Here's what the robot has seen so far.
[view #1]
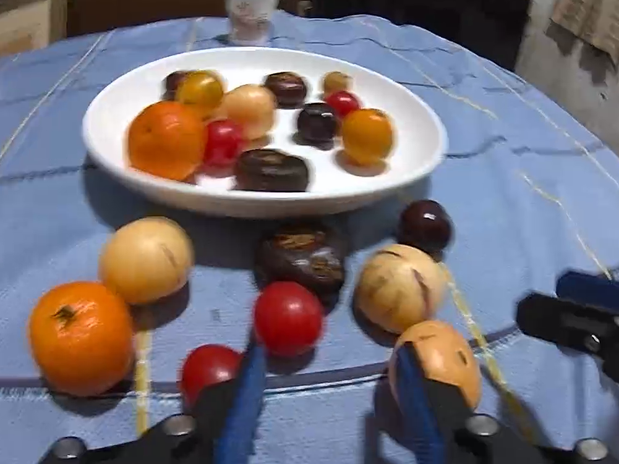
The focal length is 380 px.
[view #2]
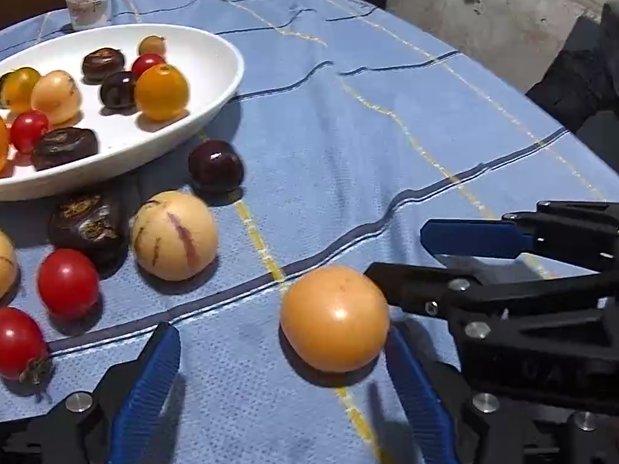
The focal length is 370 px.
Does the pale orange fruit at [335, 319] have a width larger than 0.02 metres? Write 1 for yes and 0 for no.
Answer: 1
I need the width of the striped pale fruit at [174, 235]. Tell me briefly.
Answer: 0.038 metres or so.
